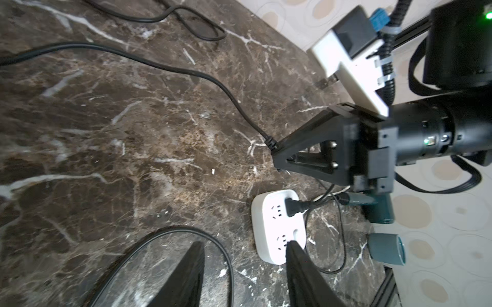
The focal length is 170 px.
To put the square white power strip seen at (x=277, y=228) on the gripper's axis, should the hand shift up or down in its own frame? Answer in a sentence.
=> For pointing at the square white power strip seen at (x=277, y=228), the required vertical shift in the tool frame is down.
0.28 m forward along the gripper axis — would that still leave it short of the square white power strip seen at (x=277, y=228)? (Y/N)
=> N
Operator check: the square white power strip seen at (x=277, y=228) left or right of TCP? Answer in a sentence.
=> To reach the square white power strip seen at (x=277, y=228), the hand has to go right.
